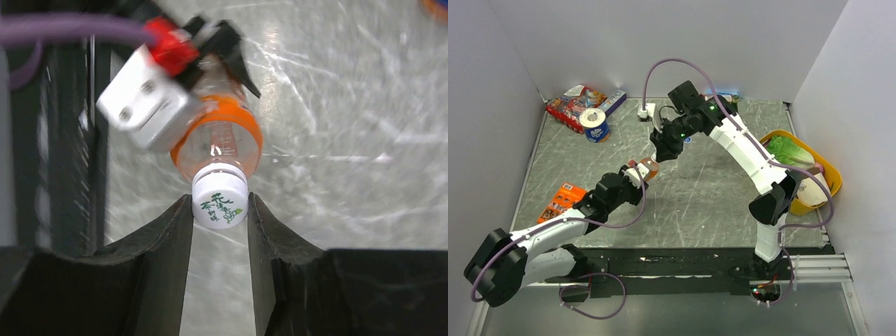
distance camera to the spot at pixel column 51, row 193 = 43 centimeters
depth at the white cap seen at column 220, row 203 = 13 centimeters
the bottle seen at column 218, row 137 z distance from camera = 16 centimeters
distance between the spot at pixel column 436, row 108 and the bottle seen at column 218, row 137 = 40 centimeters
